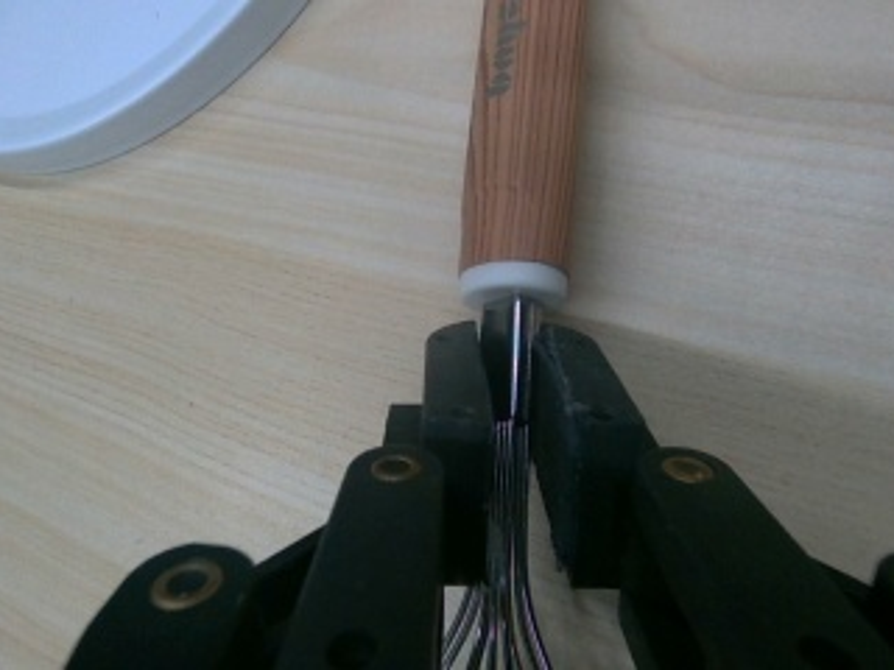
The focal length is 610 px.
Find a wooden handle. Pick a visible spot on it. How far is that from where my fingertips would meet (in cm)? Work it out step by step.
Where the fingertips would meet: pixel (499, 369), depth ≈ 11.2 cm
Wooden handle: pixel (521, 163), depth ≈ 8.9 cm
Forward = object depth - fingertip depth = 8.9 - 11.2 = -2.3 cm
Right of the fingertips ≈ 0.1 cm
Down from the fingertips ≈ -3.2 cm
Total distance = √(forward² + right² + down²) = √((-2.3)² + 0.1² + (-3.2)²) = 3.9 cm
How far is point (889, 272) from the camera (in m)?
0.099
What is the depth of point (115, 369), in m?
0.156
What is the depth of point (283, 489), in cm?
13.1
